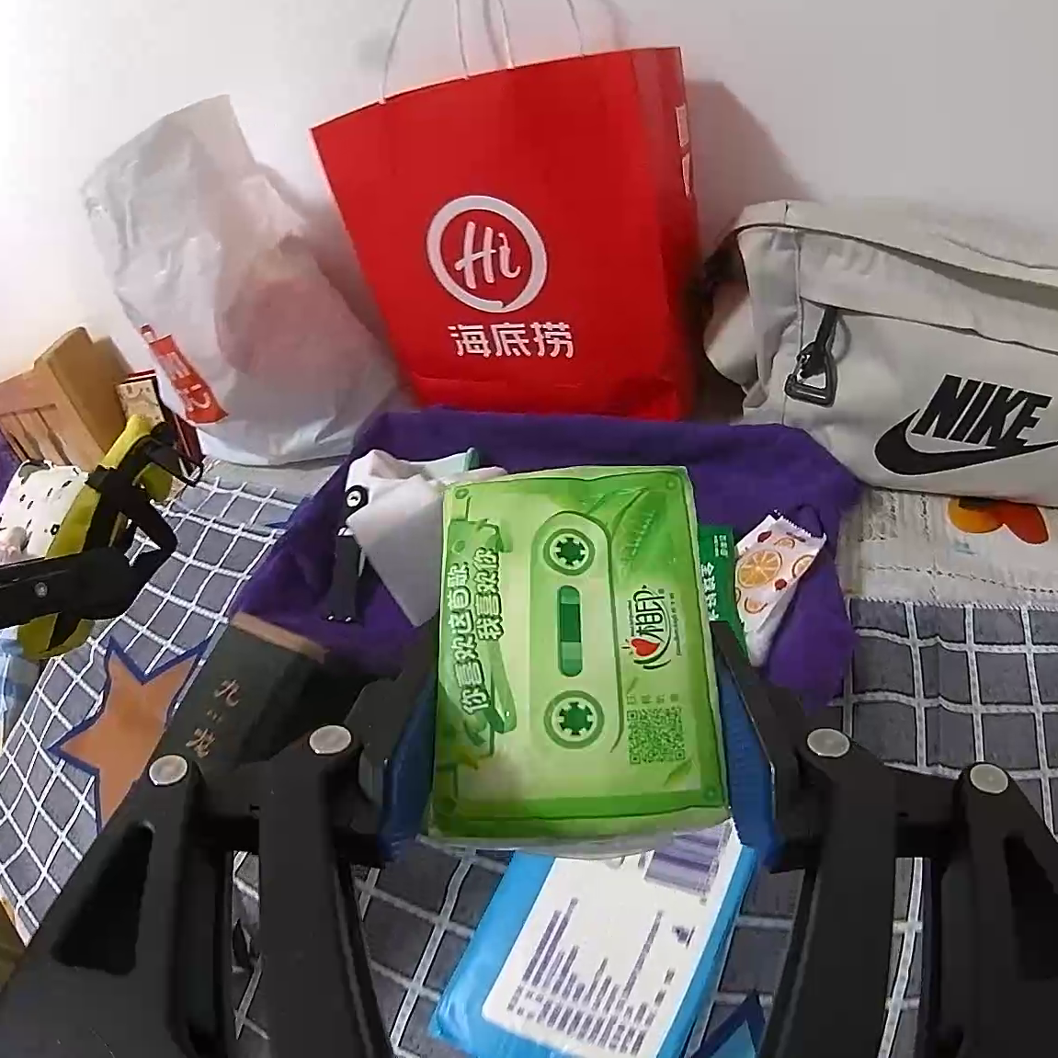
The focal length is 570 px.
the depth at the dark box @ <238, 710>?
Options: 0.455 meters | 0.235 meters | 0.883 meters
0.235 meters
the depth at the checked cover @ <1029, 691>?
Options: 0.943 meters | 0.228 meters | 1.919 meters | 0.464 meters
0.228 meters
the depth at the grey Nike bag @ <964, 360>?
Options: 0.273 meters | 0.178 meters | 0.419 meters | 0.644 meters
0.273 meters
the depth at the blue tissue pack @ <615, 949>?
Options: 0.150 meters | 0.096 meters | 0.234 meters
0.150 meters
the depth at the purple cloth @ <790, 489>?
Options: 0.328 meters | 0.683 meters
0.328 meters
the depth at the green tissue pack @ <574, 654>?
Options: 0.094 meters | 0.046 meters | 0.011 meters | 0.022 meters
0.094 meters
